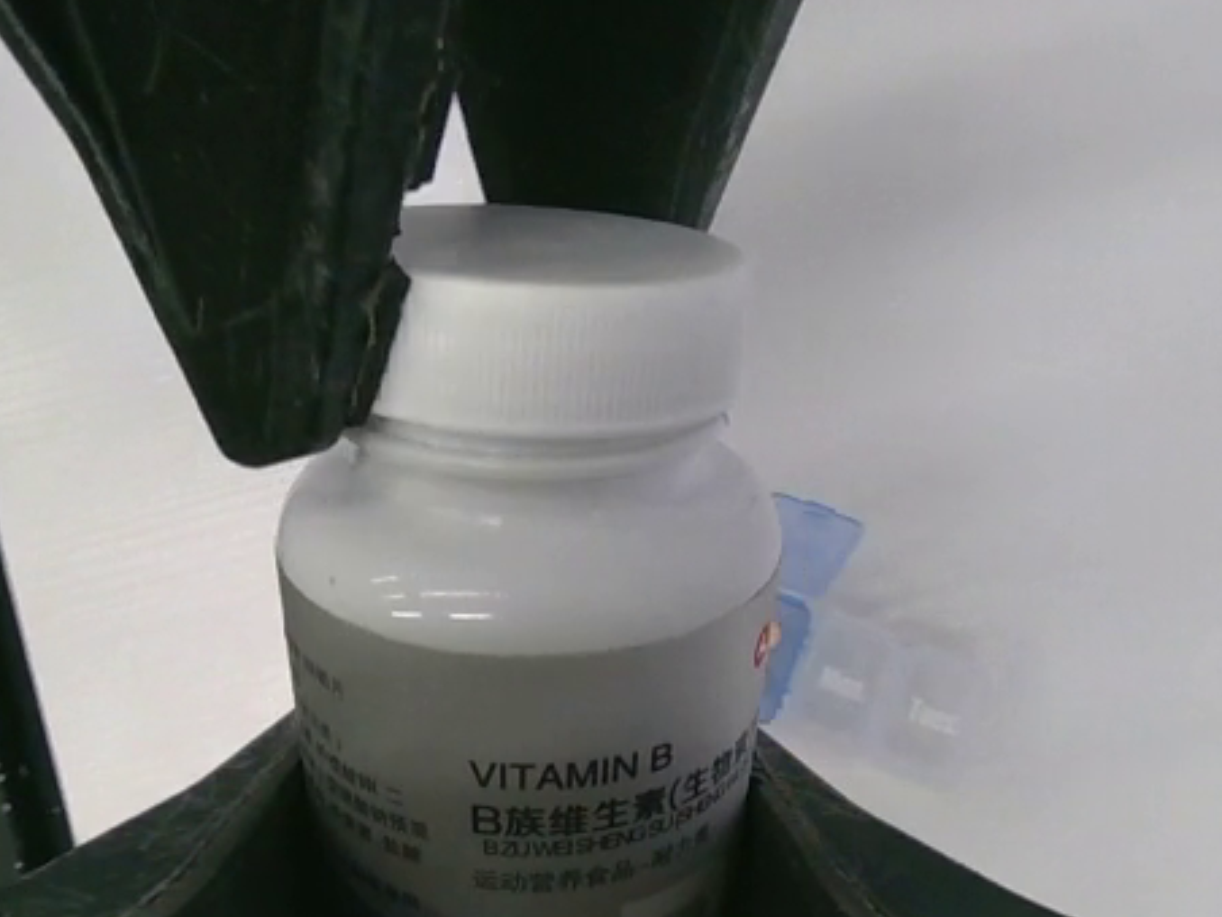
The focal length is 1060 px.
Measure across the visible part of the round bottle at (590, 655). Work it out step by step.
True size: about 4.4 cm
Endpoints: (287, 647), (765, 661)
Size in pixels = sqrt((765 - 287)^2 + (661 - 647)^2) = 478 px
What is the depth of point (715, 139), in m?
0.102
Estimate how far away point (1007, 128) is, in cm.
33.7
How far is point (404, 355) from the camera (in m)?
0.081
